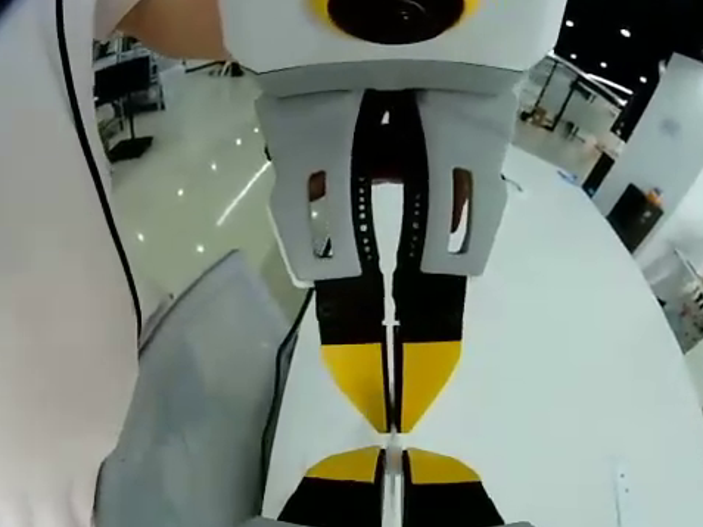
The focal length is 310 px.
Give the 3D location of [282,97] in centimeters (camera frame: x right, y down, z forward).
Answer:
(-2.1, -4.8, 7.9)

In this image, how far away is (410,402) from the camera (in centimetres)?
10.9

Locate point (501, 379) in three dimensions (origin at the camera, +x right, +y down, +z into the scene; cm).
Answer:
(24.0, 18.4, 43.3)

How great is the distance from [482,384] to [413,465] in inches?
15.80

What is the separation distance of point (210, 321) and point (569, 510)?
1.863ft

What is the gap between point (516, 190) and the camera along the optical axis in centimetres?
100.0

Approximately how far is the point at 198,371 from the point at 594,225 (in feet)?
4.630

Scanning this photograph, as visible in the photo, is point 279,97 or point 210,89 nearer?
point 279,97

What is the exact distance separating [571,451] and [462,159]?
20.74 inches

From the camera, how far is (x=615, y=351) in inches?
20.47

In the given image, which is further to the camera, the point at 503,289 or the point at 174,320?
the point at 503,289

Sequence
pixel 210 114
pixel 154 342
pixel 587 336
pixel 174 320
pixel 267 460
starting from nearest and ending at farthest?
pixel 154 342 → pixel 174 320 → pixel 267 460 → pixel 587 336 → pixel 210 114

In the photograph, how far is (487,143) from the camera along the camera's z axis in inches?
3.17

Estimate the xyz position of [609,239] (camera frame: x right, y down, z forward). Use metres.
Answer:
(1.061, -0.138, 0.970)

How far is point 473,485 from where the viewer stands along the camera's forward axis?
0.221 ft

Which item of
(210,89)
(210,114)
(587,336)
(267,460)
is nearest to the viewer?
(267,460)

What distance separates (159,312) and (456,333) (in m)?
0.293

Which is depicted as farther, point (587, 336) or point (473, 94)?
point (587, 336)

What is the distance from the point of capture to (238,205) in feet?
7.830

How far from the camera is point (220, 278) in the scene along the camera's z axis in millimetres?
333

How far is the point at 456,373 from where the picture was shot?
43.1cm

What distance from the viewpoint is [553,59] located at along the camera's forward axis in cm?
418.3

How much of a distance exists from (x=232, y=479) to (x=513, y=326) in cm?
52.6
